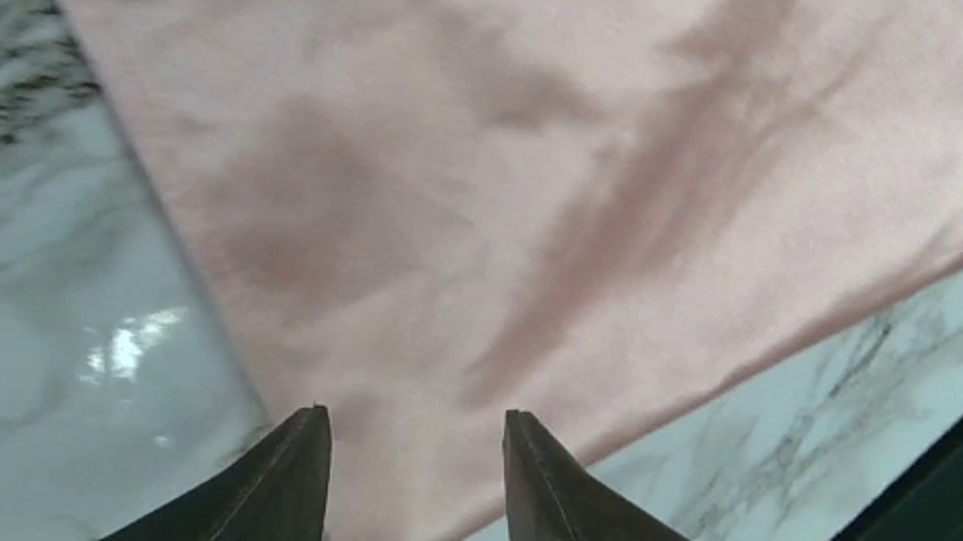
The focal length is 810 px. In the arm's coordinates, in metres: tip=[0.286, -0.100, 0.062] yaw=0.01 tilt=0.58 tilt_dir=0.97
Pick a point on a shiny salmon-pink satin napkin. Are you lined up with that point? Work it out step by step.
Shiny salmon-pink satin napkin: pixel (556, 121)
Spot straight below the gripper: (346, 330)
Error right in the image ~ 0.052 m
Error up in the image ~ 0.046 m
Image right, in the arm's axes = (cos(yaw), sin(yaw)) = (cos(0.01), sin(0.01)) = (1.000, 0.010)
Image up, in the arm's axes = (-sin(yaw), cos(yaw)) = (-0.010, 1.000)
Move = error right * image right + error up * image up = 0.052 * (1.000, 0.010) + 0.046 * (-0.010, 1.000) = (0.052, 0.047) m
Goal = tip + move = (0.286, -0.100) + (0.052, 0.047) = (0.338, -0.053) m
Distance to move = sqrt(0.052**2 + 0.047**2) = 0.070 m
Lined up (within 0.02 m)? 0.070 >= 0.02, so no
